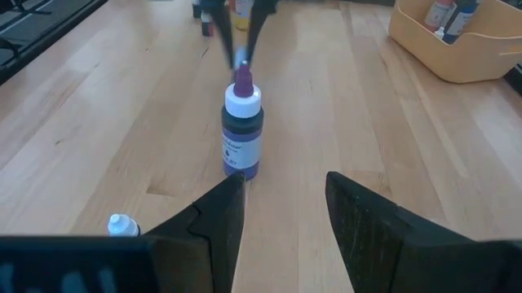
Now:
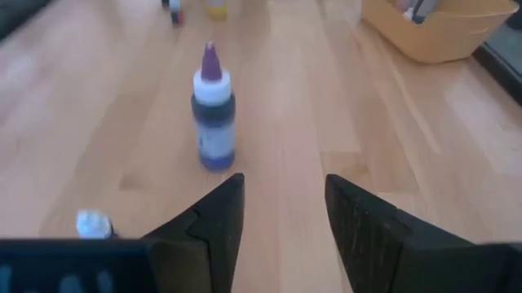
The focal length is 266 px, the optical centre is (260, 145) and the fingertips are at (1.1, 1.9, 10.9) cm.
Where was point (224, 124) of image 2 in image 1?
[251, 136]
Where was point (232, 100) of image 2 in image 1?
[261, 114]
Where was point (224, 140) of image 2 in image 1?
[250, 152]
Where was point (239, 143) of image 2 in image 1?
[264, 156]
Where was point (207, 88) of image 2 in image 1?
[238, 102]
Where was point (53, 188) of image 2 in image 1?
[85, 189]
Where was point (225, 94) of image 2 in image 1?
[255, 108]
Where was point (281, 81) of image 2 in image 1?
[307, 97]
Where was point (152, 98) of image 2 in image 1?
[181, 107]
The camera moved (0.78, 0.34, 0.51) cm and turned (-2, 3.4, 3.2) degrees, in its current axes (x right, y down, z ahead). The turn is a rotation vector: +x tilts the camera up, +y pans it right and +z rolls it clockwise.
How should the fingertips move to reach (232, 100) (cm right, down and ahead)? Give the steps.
Same point in image 1: (261, 114)
Lens distortion: small
With the camera's turn undone = (261, 114) rotated by (2, -3.4, -3.2) degrees = (243, 105)
Parallax in x = 243 - 232 = 11 px
Pixels from centre = 243 - 260 = -17 px
Depth = (focal length * move right - pixels from centre * move ahead) / parallax = (266 * 0.78 - (-17) * 0.51) / 11 = (207.48 - (-8.67)) / 11 = 216.15 / 11 = 19.7 cm
Right of the camera = (x - centre x) * depth / focal length = (232 - 260) * 19.7 / 266 = -2.1 cm
Down from the camera = (y - centre y) * depth / focal length = (100 - 145) * 19.7 / 266 = -3.3 cm
From the fingertips = (right, down, depth) - fingertips = (-2.1, -3.3, 19.7) - (1.1, 1.9, 10.9) = (-3.2, -5.2, 8.8) cm
Between the fingers? no
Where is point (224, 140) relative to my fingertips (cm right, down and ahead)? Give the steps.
Same point in image 1: (250, 152)
Lens distortion: small
With the camera's turn undone = (250, 152) rotated by (2, -3.4, -3.2) degrees = (234, 144)
Parallax in x = 234 - 224 = 10 px
Pixels from centre = 234 - 260 = -26 px
Depth = (focal length * move right - pixels from centre * move ahead) / parallax = (266 * 0.78 - (-26) * 0.51) / 10 = (207.48 - (-13.26)) / 10 = 220.74 / 10 = 22.1 cm
Right of the camera = (x - centre x) * depth / focal length = (224 - 260) * 22.1 / 266 = -3.0 cm
Down from the camera = (y - centre y) * depth / focal length = (140 - 145) * 22.1 / 266 = -0.4 cm
From the fingertips = (right, down, depth) - fingertips = (-3.0, -0.4, 22.1) - (1.1, 1.9, 10.9) = (-4.1, -2.3, 11.2) cm
Between the fingers? no
